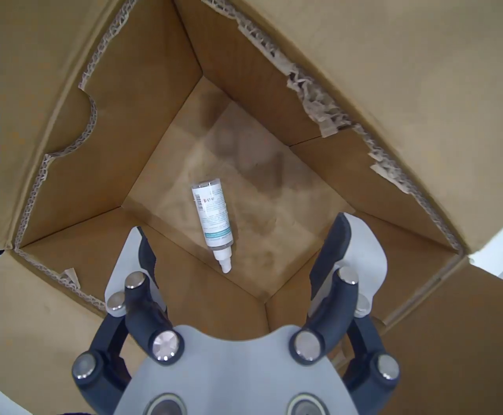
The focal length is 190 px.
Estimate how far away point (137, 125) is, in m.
0.183
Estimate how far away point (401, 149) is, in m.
0.117
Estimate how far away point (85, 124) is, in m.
0.128
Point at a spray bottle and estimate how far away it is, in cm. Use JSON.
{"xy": [211, 219], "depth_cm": 25.2}
